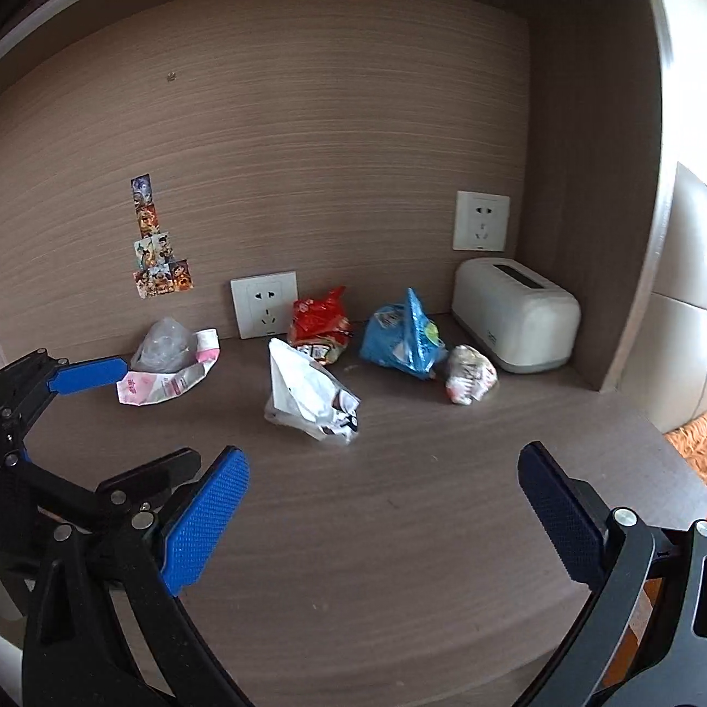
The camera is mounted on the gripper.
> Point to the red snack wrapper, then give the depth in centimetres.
(320, 323), 37.1 centimetres
